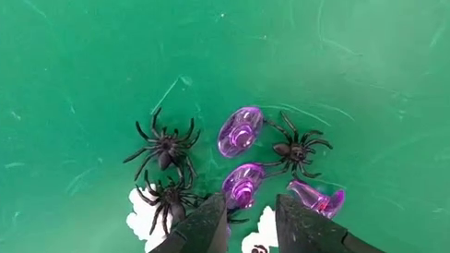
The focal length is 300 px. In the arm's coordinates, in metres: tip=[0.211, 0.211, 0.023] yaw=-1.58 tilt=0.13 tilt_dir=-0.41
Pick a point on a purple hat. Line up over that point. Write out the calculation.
Purple hat: at (243, 183)
Spot straight below the gripper: (245, 185)
Error right in the picture ≈ 0.000 m
Error up in the picture ≈ 0.000 m
Picture right, in the arm's axes = (cos(yaw), sin(yaw)) = (cos(-1.58), sin(-1.58)) = (-0.009, -1.000)
Picture up, in the arm's axes = (-sin(yaw), cos(yaw)) = (1.000, -0.009)
Move = error right · picture right + error up · picture up = 0.000 · (-0.009, -1.000) + 0.000 · (1.000, -0.009) = (0.000, 0.000) m
Target = tip + move = (0.211, 0.211) + (0.000, 0.000) = (0.211, 0.211) m
Distance to move = √(0.000² + 0.000²) = 0.000 m
Lined up to begin with (within 0.02 m)? 0.000 < 0.02, so yes
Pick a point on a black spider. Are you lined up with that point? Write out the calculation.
Black spider: at (169, 199)
Spot straight below the gripper: (245, 185)
Error right in the picture ≈ -0.033 m
Error up in the picture ≈ -0.004 m
Picture right, in the arm's axes = (cos(yaw), sin(yaw)) = (cos(-1.58), sin(-1.58)) = (-0.009, -1.000)
Picture up, in the arm's axes = (-sin(yaw), cos(yaw)) = (1.000, -0.009)
Move = error right · picture right + error up · picture up = -0.033 · (-0.009, -1.000) + (-0.004) · (1.000, -0.009) = (-0.004, 0.033) m
Target = tip + move = (0.211, 0.211) + (-0.004, 0.033) = (0.207, 0.244) m
Distance to move = √((-0.004)² + 0.033²) = 0.033 m
Lined up (within 0.02 m)? 0.033 ≥ 0.02, so no
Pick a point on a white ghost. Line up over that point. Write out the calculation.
White ghost: at (261, 246)
Spot straight below the gripper: (245, 185)
Error right in the picture ≈ 0.008 m
Error up in the picture ≈ -0.029 m
Picture right, in the arm's axes = (cos(yaw), sin(yaw)) = (cos(-1.58), sin(-1.58)) = (-0.009, -1.000)
Picture up, in the arm's axes = (-sin(yaw), cos(yaw)) = (1.000, -0.009)
Move = error right · picture right + error up · picture up = 0.008 · (-0.009, -1.000) + (-0.029) · (1.000, -0.009) = (-0.029, -0.008) m
Target = tip + move = (0.211, 0.211) + (-0.029, -0.008) = (0.182, 0.203) m
Distance to move = √((-0.029)² + (-0.008)²) = 0.030 m
Lined up to begin with (within 0.02 m)? 0.030 ≥ 0.02, so no
